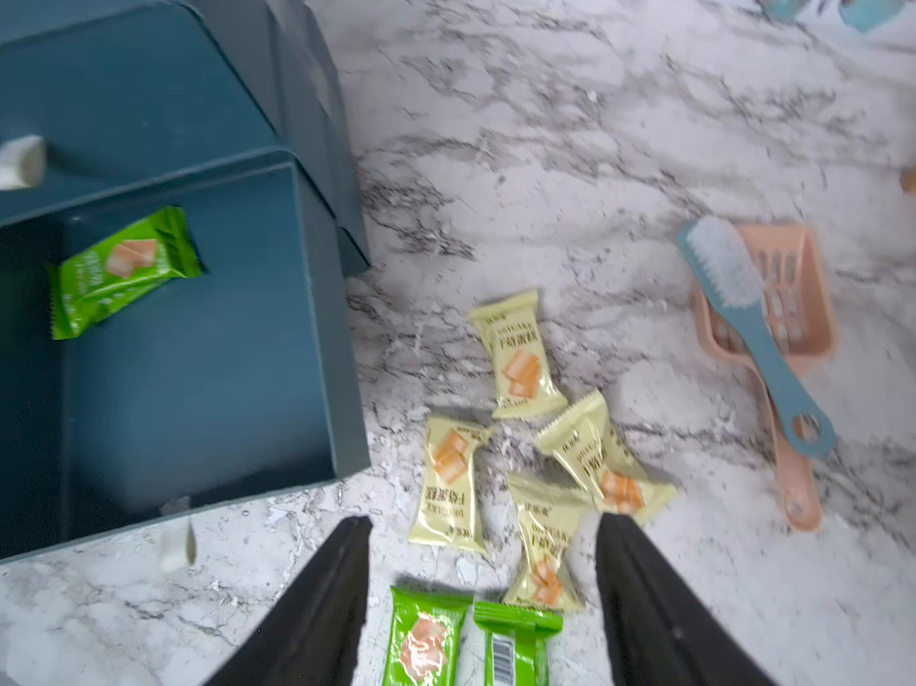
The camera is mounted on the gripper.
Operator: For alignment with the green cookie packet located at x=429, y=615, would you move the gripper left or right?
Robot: Left
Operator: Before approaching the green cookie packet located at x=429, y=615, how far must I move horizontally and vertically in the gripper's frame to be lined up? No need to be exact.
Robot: Left 0.03 m / down 0.19 m
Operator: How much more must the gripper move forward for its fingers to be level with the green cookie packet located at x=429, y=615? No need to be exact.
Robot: 0.09 m
